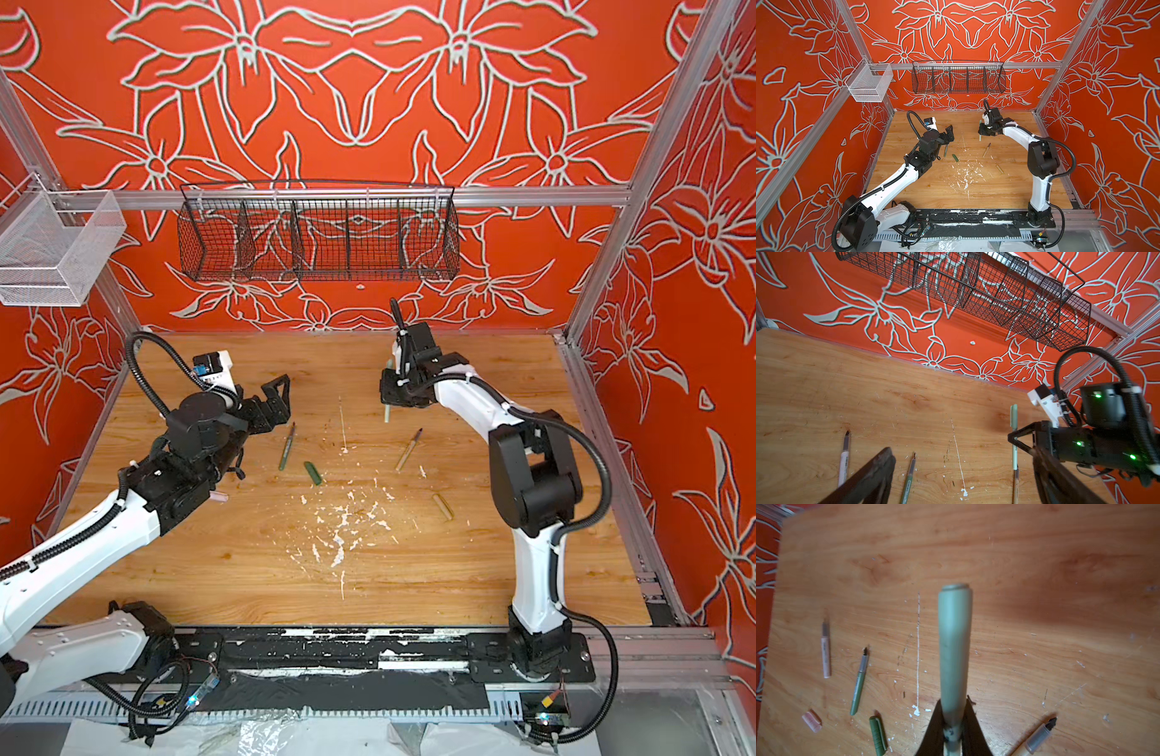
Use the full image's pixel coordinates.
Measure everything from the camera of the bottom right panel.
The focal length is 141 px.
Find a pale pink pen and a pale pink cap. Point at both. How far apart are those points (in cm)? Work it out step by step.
Pale pink pen: pixel (826, 654), depth ≈ 30.4 cm
Pale pink cap: pixel (812, 721), depth ≈ 30.9 cm
Offset across the image ≈ 14.4 cm
Depth offset = 30.9 - 30.4 = 0.5 cm
Straight-line distance = √(offset across the image² + depth offset²) = √(14.4² + 0.5²) = 14.4 cm
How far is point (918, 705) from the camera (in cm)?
21.6
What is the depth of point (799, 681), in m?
0.355
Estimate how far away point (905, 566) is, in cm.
24.0
